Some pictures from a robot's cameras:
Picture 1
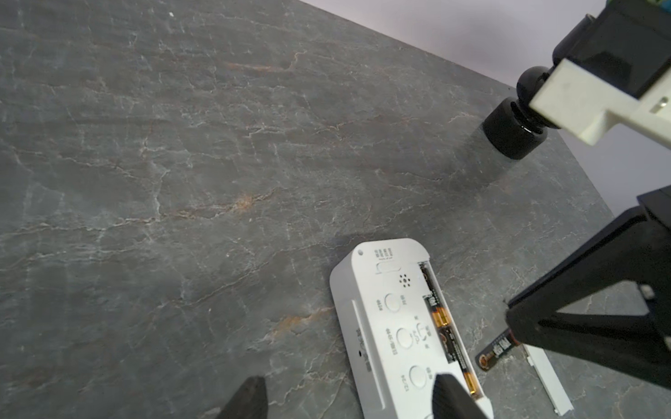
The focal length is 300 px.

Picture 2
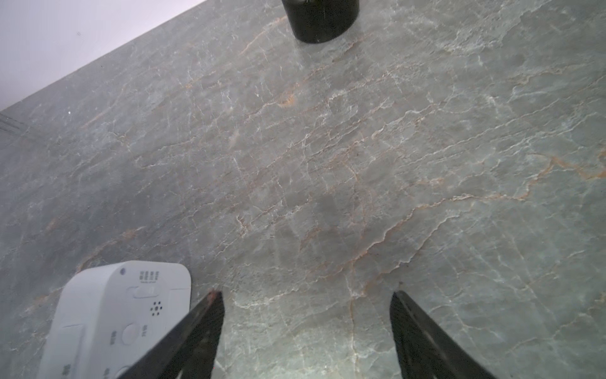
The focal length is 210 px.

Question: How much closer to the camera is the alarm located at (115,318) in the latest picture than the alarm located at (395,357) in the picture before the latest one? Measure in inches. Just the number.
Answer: 2.0

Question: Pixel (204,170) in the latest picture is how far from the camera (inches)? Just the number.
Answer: 10.0

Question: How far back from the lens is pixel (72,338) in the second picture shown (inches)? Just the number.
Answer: 5.1

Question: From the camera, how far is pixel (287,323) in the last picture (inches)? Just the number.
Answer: 6.6

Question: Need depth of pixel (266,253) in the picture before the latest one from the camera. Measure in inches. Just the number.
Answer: 9.6

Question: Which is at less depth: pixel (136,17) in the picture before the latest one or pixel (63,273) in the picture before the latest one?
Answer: pixel (63,273) in the picture before the latest one

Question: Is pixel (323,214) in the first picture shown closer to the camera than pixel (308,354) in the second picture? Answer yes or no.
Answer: no

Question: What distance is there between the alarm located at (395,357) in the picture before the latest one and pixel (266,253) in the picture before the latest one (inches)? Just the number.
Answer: 4.7

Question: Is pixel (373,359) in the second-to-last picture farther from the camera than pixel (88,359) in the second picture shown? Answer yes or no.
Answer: yes

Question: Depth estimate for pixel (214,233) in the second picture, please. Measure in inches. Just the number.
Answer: 8.6

